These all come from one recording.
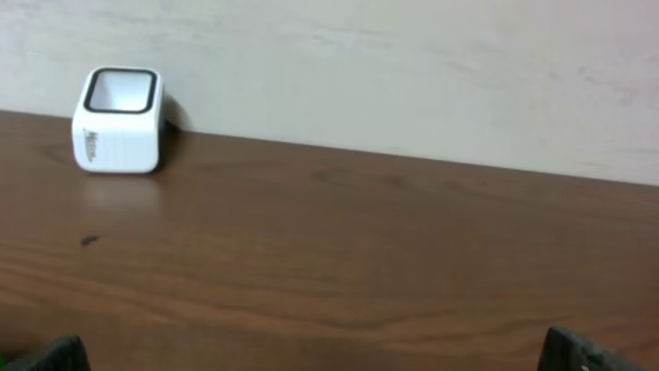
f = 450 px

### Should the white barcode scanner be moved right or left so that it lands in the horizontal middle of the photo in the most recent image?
right

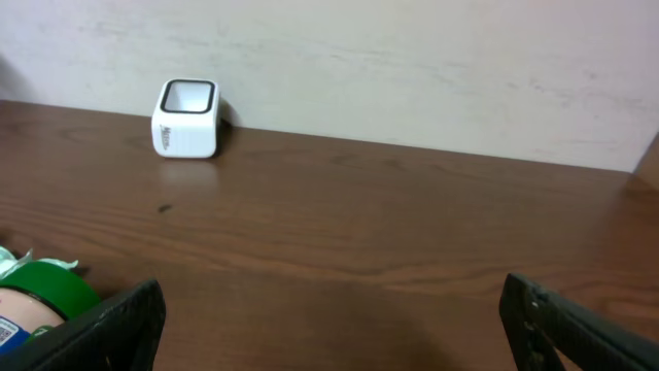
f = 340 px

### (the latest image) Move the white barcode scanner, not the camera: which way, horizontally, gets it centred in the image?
right

